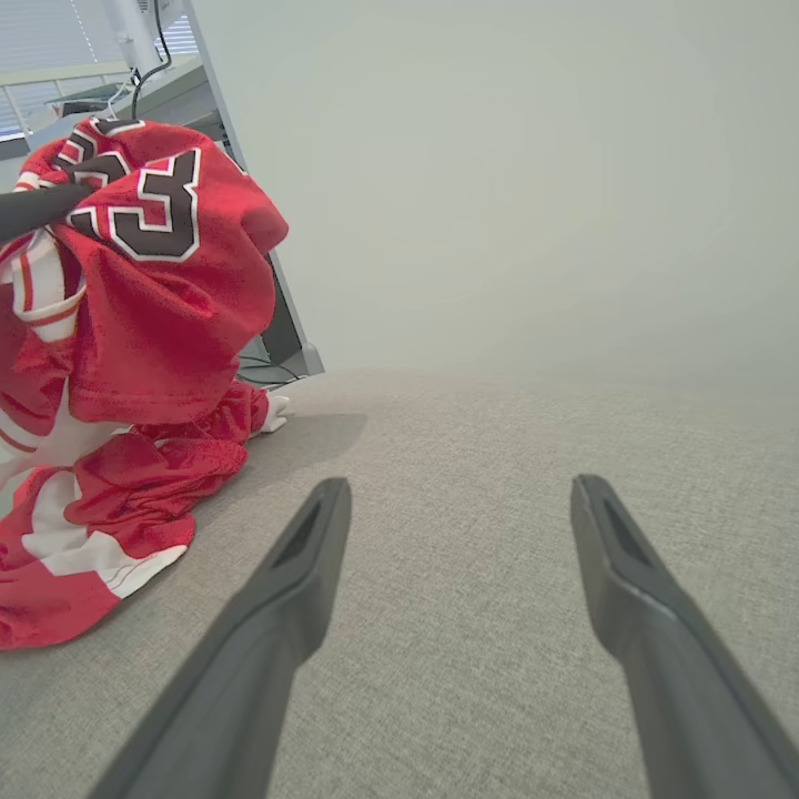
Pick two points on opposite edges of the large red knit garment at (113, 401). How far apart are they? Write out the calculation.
Actual size ≈ 26.2 cm
Edge pixels: (95, 621), (137, 122)
Size in pixels = sqrt((137 - 95)^2 + (621 - 122)^2) = 501 px
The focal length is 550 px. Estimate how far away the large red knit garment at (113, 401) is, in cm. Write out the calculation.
Depth = focal length * actual size / size in pixels = 550 * 26.2 / 501 = 28.8 cm
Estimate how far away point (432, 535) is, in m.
0.266
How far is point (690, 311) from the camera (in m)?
0.635
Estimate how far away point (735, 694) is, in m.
0.062
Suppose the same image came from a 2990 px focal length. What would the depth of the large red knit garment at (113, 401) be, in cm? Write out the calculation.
Depth = focal length * actual size / size in pixels = 2990 * 26.2 / 501 = 156.4 cm
